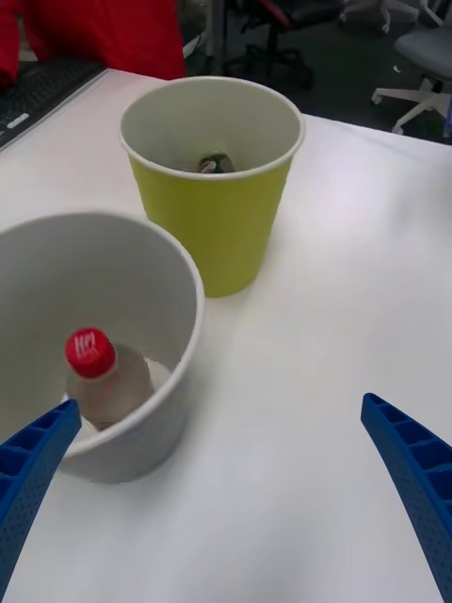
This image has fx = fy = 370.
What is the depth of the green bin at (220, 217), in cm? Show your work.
Actual size ≈ 18.1 cm
Opposite edges: (128, 156), (278, 205)
Apparent size = sqrt((278 - 128)^2 + (205 - 156)^2) = 158 px
Distance = focal length * actual size / apparent size = 370 * 18.1 / 158 = 42.4 cm
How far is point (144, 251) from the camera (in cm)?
33.0
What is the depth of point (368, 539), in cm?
37.9
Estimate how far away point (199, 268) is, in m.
0.49
